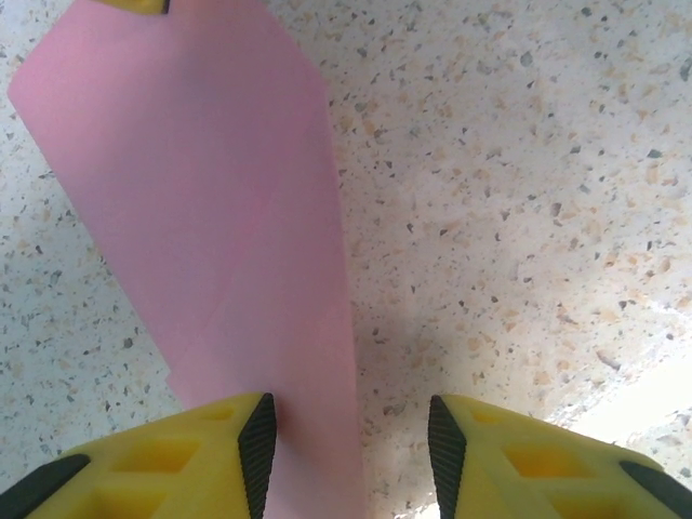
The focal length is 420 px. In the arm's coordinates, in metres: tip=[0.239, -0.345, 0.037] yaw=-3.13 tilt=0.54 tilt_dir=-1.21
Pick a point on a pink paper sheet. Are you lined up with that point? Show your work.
Pink paper sheet: pixel (178, 124)
Where the gripper would land: (371, 382)
Gap right in the image ~ -0.060 m
Gap up in the image ~ 0.078 m
Image right, in the arm's axes = (cos(yaw), sin(yaw)) = (cos(-3.13), sin(-3.13)) = (-1.000, -0.012)
Image up, in the arm's axes = (-sin(yaw), cos(yaw)) = (0.012, -1.000)
Move = gap right * image right + gap up * image up = -0.060 * (-1.000, -0.012) + 0.078 * (0.012, -1.000) = (0.061, -0.077) m
Target = tip + move = (0.239, -0.345) + (0.061, -0.077) = (0.300, -0.422) m
Distance to move = sqrt(0.061**2 + (-0.077)**2) = 0.098 m
Lined up (within 0.02 m)? 0.098 >= 0.02, so no
